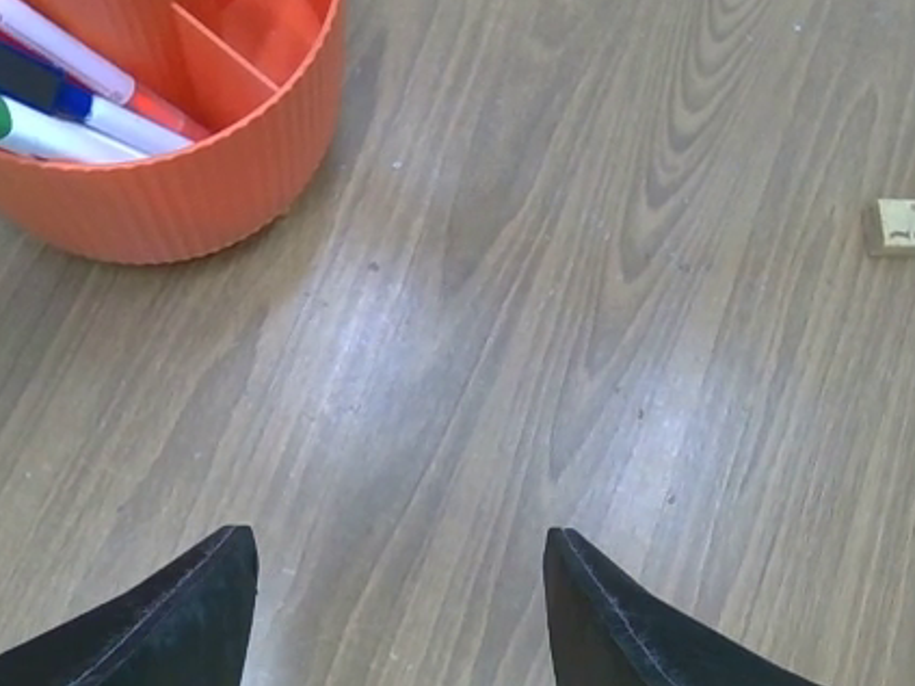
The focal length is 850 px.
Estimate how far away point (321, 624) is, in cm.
31.0
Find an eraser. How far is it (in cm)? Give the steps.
Pixel: (900, 226)
Opposite edges: (909, 200), (909, 256)
Size in pixels = 256 - 200 = 56 px
Real size ≈ 2.5 cm
Depth = focal length * real size / size in pixels = 850 * 2.5 / 56 = 37.9 cm
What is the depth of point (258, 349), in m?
0.328
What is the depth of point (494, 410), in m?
0.334
